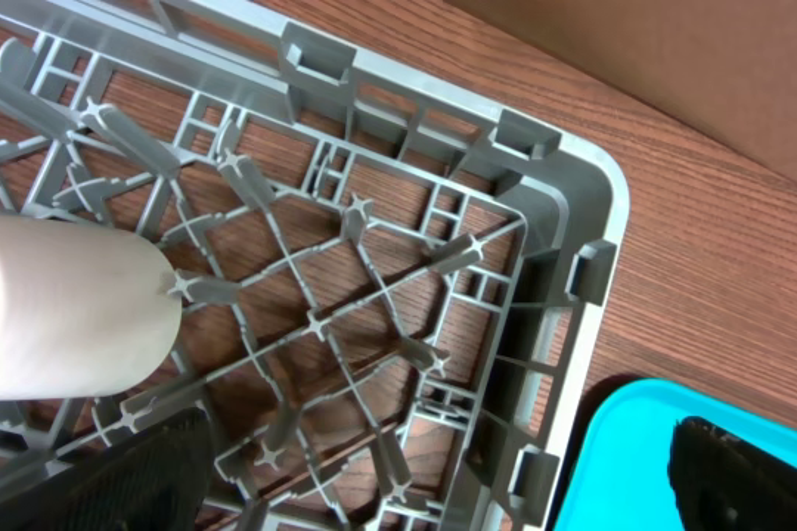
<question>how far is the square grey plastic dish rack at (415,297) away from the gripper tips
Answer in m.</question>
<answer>0.194 m</answer>
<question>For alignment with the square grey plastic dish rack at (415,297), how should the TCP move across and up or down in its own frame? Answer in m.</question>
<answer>0.017 m to the left, then 0.071 m down</answer>
